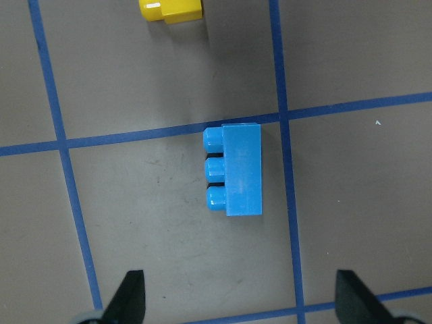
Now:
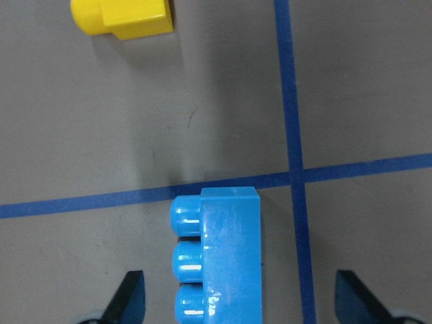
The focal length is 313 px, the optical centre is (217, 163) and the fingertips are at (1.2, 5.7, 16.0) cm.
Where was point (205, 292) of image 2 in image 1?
[226, 187]
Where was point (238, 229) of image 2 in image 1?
[247, 146]
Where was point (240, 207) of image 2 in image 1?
[249, 132]
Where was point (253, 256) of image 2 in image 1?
[257, 163]
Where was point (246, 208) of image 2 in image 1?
[252, 132]
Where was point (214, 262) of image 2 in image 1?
[232, 168]
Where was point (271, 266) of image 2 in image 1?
[266, 175]
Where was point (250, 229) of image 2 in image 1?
[255, 146]
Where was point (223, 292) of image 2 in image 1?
[237, 187]
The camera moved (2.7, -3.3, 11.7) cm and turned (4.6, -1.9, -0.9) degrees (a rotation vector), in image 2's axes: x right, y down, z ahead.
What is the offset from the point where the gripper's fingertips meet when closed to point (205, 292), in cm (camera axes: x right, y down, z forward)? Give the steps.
Same point in image 1: (226, 187)
Lens distortion: small
With the camera's turn undone = (226, 187) rotated by (-4.6, 1.9, 0.9) degrees = (236, 213)
Parallax in y = 213 - 292 = -79 px
Pixels from centre = 213 - 163 = 50 px
Depth = (focal length × move down - pixels from centre × move ahead) / parallax = (313 × (-3.3) - 50 × 11.7) / (-79) = (-1032.9 - 585) / (-79) = -1617.9 / (-79) = 20.5 cm
Right of the camera = (x - centre x) × depth / focal length = (205 - 217) × 20.5 / 313 = -0.8 cm
Down from the camera = (y - centre y) × depth / focal length = (292 - 163) × 20.5 / 313 = 8.4 cm
From the fingertips = (right, down, depth) - fingertips = (-0.8, 8.4, 20.5) - (1.2, 5.7, 16.0) = (-2.0, 2.7, 4.5) cm
Between the fingers? no
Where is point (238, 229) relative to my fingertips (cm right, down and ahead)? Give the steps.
Same point in image 1: (247, 146)
Lens distortion: small
With the camera's turn undone = (247, 146) rotated by (-4.6, 1.9, 0.9) degrees = (258, 172)
Parallax in y = 172 - 229 = -57 px
Pixels from centre = 172 - 163 = 9 px
Depth = (focal length × move down - pixels from centre × move ahead) / parallax = (313 × (-3.3) - 9 × 11.7) / (-57) = (-1032.9 - 105.3) / (-57) = -1138.2 / (-57) = 20.0 cm
Right of the camera = (x - centre x) × depth / focal length = (238 - 217) × 20.0 / 313 = 1.3 cm
Down from the camera = (y - centre y) × depth / focal length = (229 - 163) × 20.0 / 313 = 4.2 cm
From the fingertips = (right, down, depth) - fingertips = (1.3, 4.2, 20.0) - (1.2, 5.7, 16.0) = (0.1, -1.5, 4.0) cm
Between the fingers? no
